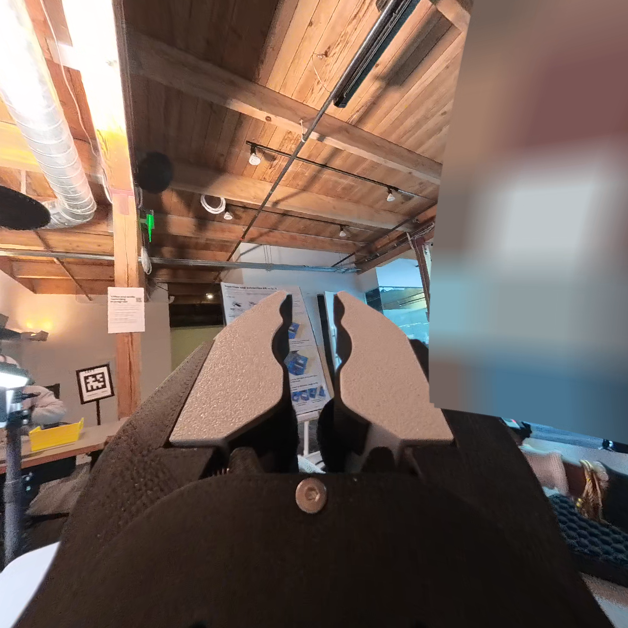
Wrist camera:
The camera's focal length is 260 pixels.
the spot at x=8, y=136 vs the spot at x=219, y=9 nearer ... the spot at x=219, y=9
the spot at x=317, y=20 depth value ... 6.4 ft
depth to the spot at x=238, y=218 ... 14.6 ft
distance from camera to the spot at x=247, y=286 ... 2.8 ft
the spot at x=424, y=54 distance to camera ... 7.5 ft
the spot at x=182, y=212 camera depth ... 13.4 ft
